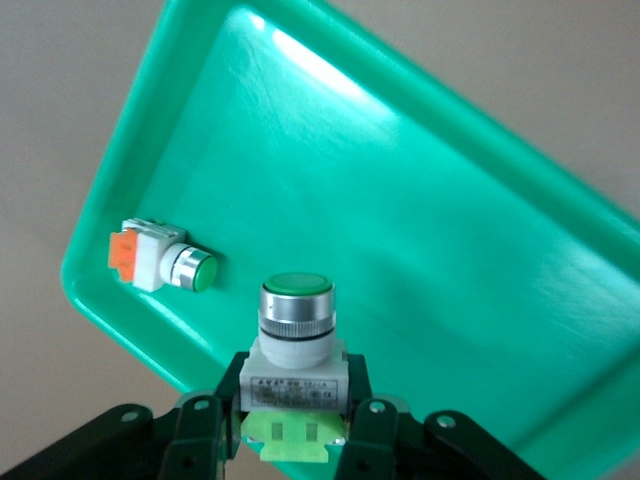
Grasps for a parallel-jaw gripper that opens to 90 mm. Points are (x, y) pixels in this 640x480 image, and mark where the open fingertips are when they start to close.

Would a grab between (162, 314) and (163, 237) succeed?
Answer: No

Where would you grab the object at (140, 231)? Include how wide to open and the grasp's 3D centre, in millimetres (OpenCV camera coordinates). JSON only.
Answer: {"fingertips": [[168, 292], [177, 214]], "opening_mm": 58, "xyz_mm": [-101, 7, 261]}

